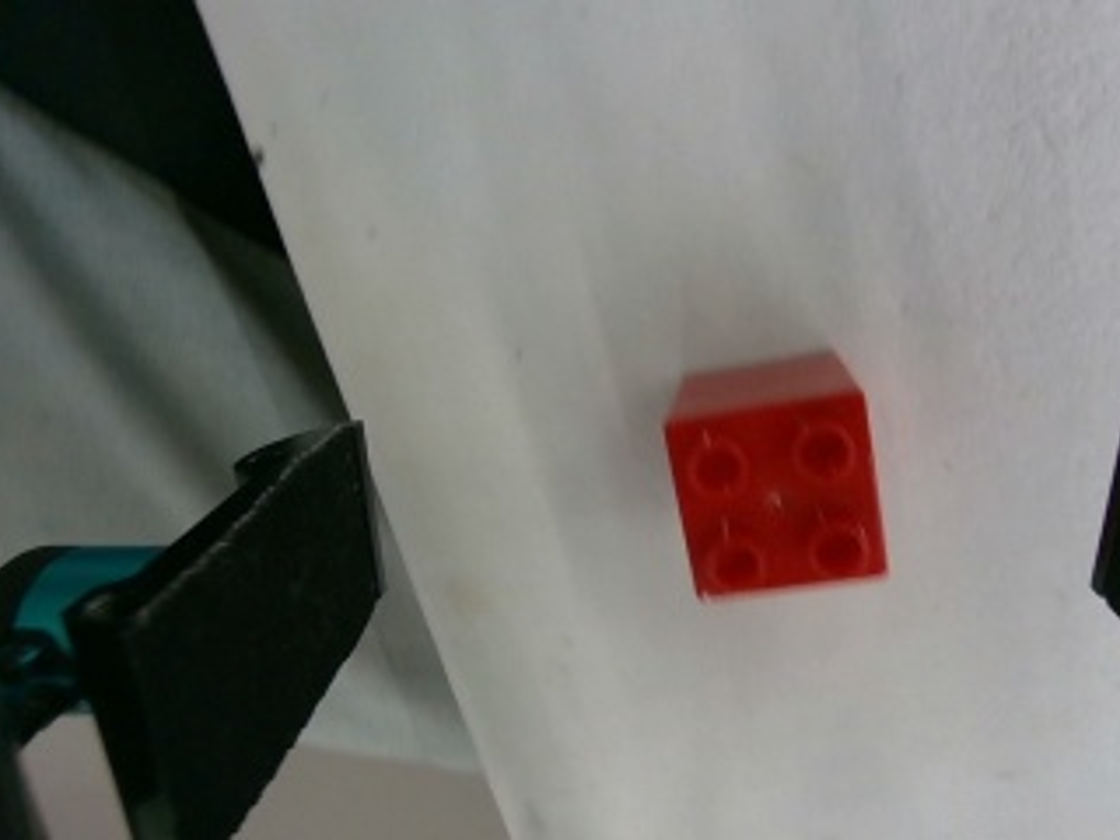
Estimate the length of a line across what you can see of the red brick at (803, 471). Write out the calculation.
Actual span ≈ 3.0 cm
Edges: (676, 490), (873, 461)
Span in the image = √((873 - 676)² + (490 - 461)²) = 199 px
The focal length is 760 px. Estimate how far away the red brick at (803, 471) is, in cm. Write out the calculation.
Depth = focal length · actual span / span in the image = 760 · 3.0 / 199 = 11.5 cm
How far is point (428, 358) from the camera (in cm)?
15.6
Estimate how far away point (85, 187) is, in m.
0.24
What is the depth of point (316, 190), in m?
0.15
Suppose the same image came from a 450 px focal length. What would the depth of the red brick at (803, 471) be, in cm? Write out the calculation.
Depth = focal length · actual span / span in the image = 450 · 3.0 / 199 = 6.8 cm
